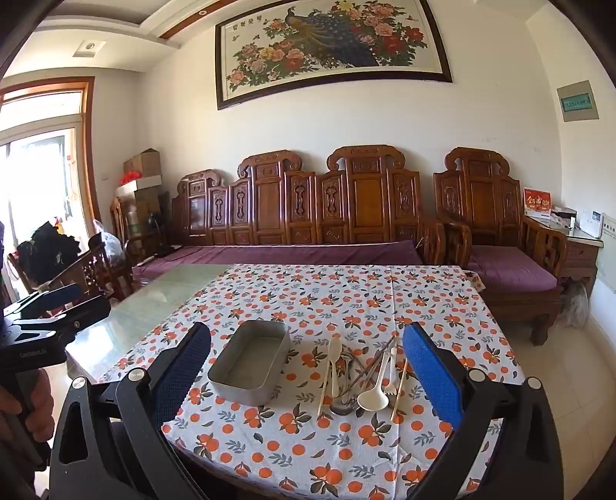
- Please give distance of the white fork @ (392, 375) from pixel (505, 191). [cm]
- Around 156.1 centimeters.
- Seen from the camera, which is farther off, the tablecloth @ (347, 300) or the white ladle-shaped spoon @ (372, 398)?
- The farther one is the tablecloth.
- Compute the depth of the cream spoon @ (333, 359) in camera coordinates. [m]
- Estimated at 0.476 meters.
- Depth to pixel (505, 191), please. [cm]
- It's about 114.4 centimeters away.
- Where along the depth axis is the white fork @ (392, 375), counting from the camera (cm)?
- Roughly 40.7 centimeters from the viewpoint.
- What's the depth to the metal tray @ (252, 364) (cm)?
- Estimated at 48.4 centimeters.
